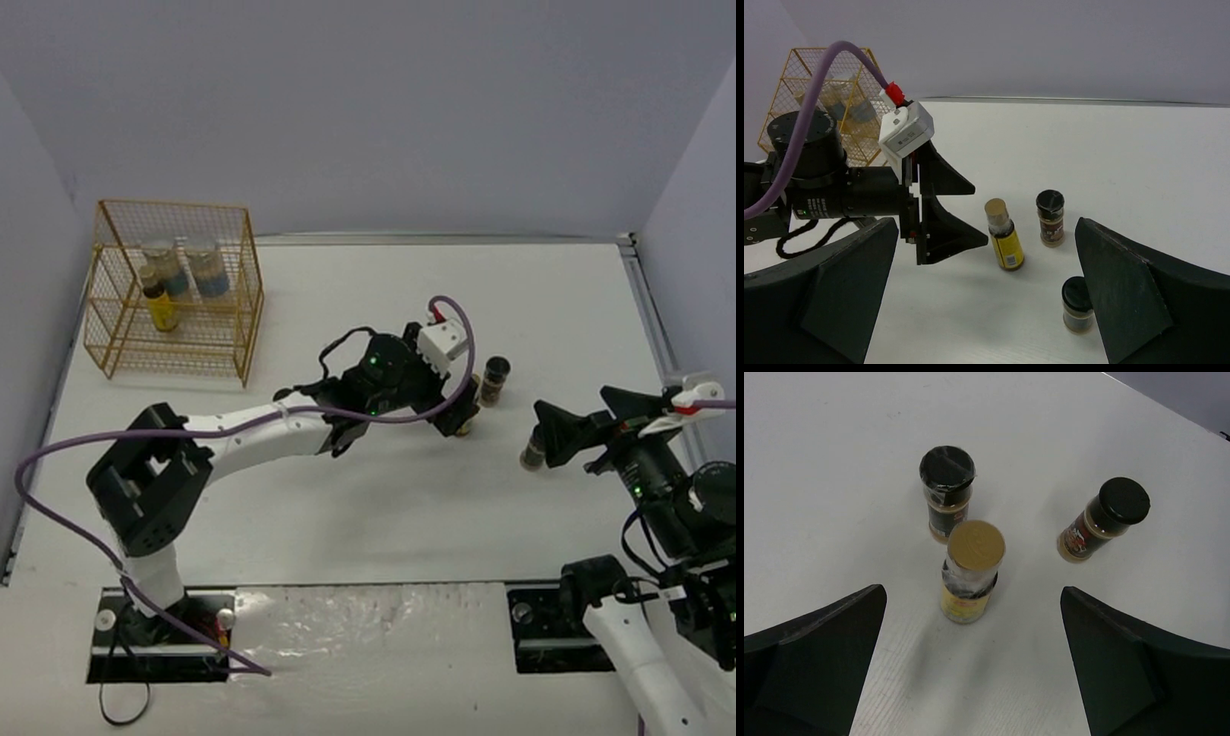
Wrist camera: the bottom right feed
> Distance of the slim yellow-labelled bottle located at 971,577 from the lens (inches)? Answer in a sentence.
The estimated depth of the slim yellow-labelled bottle located at 971,577 from the camera is 6.0 inches.
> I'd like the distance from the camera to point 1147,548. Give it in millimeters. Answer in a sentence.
Point 1147,548 has a depth from the camera of 331 millimeters.
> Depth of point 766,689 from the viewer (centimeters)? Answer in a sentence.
Point 766,689 lies at roughly 7.0 centimeters from the camera.
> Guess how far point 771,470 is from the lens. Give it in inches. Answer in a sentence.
Point 771,470 appears at a camera distance of 12.1 inches.
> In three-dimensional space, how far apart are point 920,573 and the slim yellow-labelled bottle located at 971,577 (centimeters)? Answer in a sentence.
Point 920,573 and the slim yellow-labelled bottle located at 971,577 are 14.9 centimeters apart.
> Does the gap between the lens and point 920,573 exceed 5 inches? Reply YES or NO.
YES.
